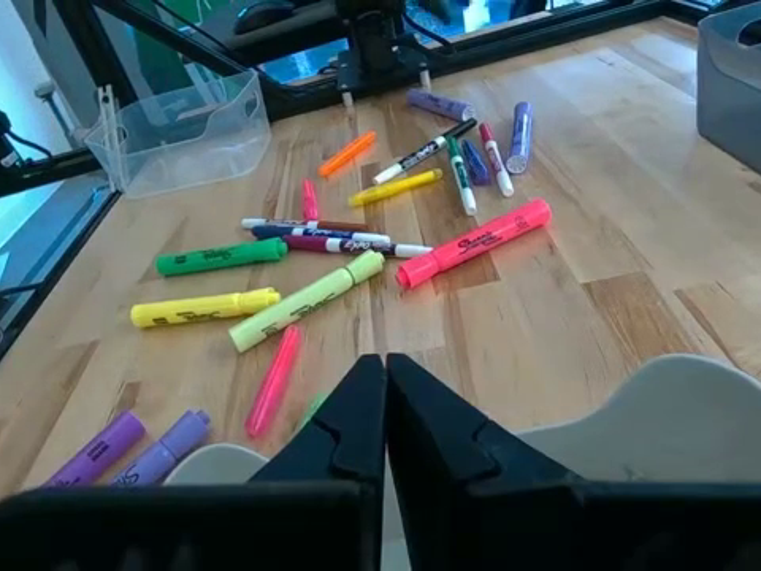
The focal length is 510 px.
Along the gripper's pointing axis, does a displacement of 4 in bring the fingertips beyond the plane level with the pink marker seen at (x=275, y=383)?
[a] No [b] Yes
[a]
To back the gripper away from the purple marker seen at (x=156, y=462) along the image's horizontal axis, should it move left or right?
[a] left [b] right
[b]
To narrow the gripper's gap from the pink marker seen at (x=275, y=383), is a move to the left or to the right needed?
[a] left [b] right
[a]
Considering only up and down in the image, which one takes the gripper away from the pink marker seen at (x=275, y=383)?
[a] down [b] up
[b]
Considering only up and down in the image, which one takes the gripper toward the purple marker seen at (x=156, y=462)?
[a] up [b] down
[b]
